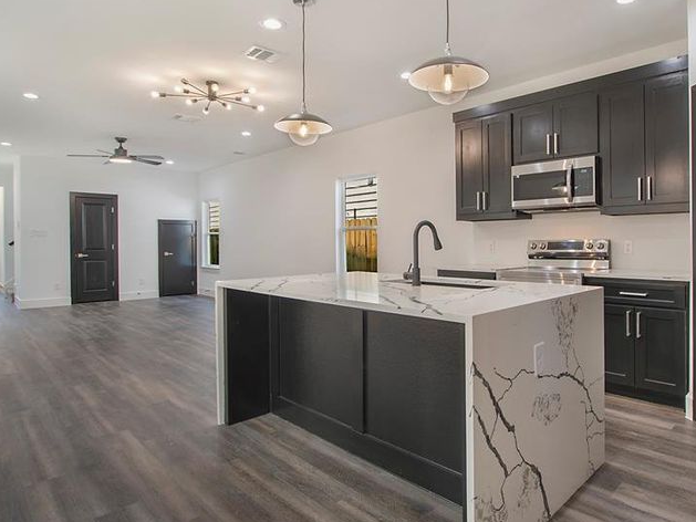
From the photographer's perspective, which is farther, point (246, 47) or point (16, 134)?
point (16, 134)

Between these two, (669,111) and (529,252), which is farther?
(529,252)

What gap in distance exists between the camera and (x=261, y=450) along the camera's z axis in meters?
2.77

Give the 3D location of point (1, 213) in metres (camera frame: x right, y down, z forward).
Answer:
(-8.39, -1.20, 12.30)

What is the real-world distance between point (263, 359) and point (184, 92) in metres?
3.17

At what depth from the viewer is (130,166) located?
9.98m

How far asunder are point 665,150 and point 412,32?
2.15 metres

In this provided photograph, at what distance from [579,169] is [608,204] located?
378 millimetres

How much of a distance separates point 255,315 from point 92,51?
8.92 ft

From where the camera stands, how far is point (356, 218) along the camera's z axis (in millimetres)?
6719

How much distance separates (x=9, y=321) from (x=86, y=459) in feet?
20.2

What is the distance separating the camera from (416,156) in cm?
557

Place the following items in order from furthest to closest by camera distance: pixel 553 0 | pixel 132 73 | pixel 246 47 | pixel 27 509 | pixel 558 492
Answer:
1. pixel 132 73
2. pixel 246 47
3. pixel 553 0
4. pixel 27 509
5. pixel 558 492

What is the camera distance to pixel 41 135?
726 cm

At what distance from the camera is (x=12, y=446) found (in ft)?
9.87

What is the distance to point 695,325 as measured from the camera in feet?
8.94

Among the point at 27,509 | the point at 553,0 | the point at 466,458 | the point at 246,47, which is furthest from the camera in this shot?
the point at 246,47

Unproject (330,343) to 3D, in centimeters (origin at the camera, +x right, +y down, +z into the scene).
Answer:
(-9, 49, 278)

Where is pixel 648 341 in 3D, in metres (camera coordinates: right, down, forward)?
(2.22, 0.59, 3.11)

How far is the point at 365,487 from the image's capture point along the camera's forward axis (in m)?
2.28

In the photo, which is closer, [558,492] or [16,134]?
[558,492]

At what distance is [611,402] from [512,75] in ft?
10.1

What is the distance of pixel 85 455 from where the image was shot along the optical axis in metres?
2.83
